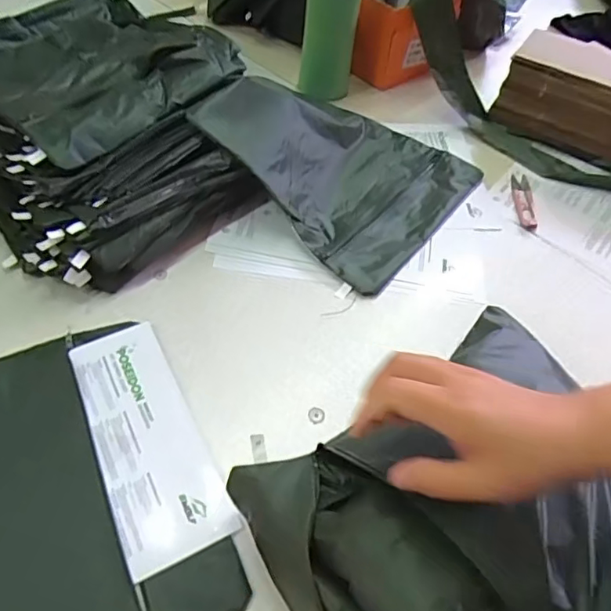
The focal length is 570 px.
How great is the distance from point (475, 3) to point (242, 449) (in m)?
0.767

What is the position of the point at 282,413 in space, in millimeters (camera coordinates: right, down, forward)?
(-20, 93, 490)

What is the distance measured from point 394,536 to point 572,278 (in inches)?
16.40

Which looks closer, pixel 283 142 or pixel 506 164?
pixel 283 142

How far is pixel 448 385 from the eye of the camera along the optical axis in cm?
33.0

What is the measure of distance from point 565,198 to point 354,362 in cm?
40.2

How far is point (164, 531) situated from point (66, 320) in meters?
0.222

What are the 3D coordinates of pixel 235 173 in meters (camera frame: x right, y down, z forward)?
(-0.074, -0.139, 0.597)

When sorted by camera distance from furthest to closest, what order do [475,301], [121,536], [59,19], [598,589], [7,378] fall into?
1. [59,19]
2. [475,301]
3. [7,378]
4. [121,536]
5. [598,589]

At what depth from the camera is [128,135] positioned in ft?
2.017

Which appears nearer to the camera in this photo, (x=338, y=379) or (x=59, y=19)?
(x=338, y=379)

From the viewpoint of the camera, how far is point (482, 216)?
0.678 metres

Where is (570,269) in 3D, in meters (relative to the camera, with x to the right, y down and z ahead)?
(0.299, -0.040, 0.641)

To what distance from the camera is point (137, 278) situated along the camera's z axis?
0.561 meters

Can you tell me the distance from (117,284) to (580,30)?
95.7 cm

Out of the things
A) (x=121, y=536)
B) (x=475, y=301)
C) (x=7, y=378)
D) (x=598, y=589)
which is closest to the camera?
(x=598, y=589)

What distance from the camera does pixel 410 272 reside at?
60.5 cm

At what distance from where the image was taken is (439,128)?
2.607ft

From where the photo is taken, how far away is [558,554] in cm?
35.8

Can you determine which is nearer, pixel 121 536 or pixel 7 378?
pixel 121 536

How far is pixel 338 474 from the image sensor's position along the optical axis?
40.1 cm

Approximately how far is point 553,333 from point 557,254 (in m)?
0.120

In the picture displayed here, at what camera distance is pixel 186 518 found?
424mm
